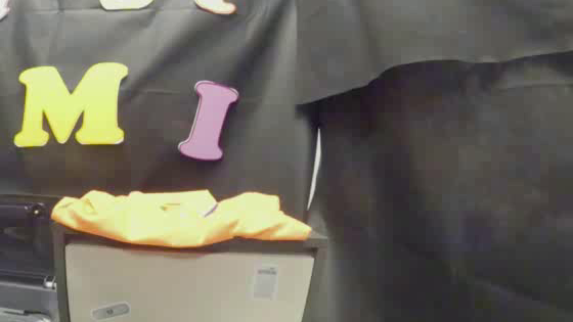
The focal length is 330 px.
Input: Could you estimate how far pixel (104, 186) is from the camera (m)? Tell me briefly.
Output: About 0.894 m from the camera.
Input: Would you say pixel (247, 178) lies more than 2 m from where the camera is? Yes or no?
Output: No
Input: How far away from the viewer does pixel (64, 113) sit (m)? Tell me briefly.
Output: 0.849 m from the camera.
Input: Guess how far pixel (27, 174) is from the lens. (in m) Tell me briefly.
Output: Depth: 0.791 m.
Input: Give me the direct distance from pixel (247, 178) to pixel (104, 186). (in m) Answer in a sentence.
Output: It comes to 0.451 m.
